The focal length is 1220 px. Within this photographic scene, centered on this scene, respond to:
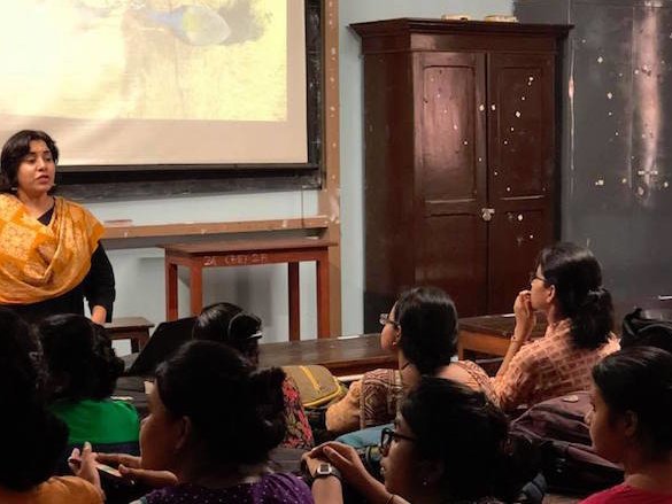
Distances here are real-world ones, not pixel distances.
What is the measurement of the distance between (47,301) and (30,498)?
2630 millimetres

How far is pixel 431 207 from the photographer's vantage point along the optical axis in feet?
20.8

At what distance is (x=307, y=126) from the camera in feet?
20.8

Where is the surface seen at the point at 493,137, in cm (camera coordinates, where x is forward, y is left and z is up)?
(655, -85, 62)

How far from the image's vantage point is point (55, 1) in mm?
5499

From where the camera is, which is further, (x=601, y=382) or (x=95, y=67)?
(x=95, y=67)

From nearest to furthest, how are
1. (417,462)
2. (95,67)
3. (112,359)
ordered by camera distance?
(417,462) → (112,359) → (95,67)

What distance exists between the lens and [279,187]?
6.36 m

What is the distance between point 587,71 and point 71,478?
555 cm

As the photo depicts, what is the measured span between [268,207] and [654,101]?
2.37 meters

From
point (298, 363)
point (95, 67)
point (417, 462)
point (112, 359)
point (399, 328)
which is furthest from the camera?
point (95, 67)

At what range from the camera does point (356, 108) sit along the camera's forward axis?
6.61 metres

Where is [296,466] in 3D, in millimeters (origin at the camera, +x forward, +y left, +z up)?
(2342, 75, -414)

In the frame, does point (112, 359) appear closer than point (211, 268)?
Yes

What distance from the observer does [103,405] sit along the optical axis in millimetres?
2331

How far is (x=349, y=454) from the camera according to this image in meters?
2.19

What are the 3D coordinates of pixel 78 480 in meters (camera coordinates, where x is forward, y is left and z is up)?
(1.72, 0.36, -0.32)

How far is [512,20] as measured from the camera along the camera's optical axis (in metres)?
6.57

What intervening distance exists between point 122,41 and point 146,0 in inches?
9.1

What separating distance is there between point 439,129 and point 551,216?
0.93 metres

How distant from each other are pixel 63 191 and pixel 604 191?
10.1 ft

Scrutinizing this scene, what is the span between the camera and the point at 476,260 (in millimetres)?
6522
